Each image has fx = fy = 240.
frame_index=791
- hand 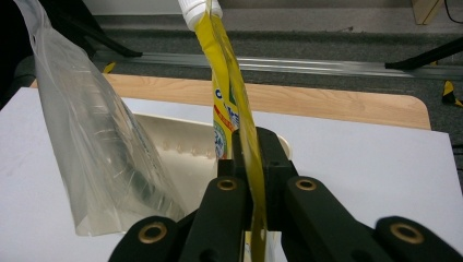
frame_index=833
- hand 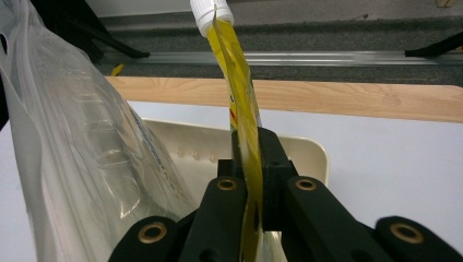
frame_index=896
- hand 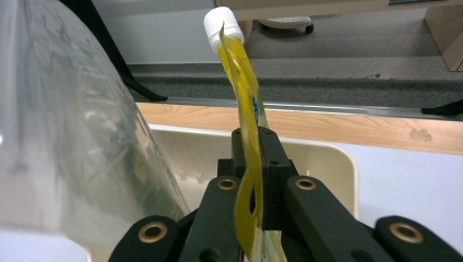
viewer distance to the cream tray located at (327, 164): 8.3 inches
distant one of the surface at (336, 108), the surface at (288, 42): the surface at (288, 42)
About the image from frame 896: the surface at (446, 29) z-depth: 48.7 inches
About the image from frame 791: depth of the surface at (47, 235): 13.7 inches
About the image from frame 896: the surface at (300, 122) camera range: 14.8 inches
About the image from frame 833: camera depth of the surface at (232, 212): 2.4 inches
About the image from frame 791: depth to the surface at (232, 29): 56.1 inches
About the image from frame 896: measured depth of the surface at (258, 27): 72.7 inches
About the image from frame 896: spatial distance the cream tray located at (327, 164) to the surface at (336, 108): 41.3 inches
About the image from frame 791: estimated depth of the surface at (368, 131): 13.8 inches
